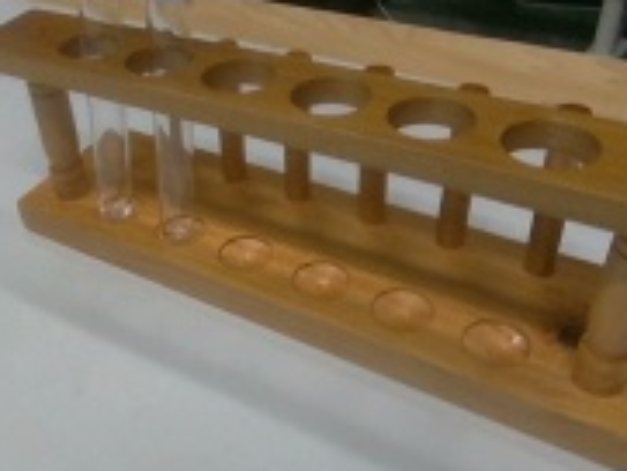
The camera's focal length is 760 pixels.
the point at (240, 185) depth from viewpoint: 307 millimeters
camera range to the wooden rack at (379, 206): 282 millimeters
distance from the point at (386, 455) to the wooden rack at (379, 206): 95 millimeters
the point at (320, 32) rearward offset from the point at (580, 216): 313 millimeters
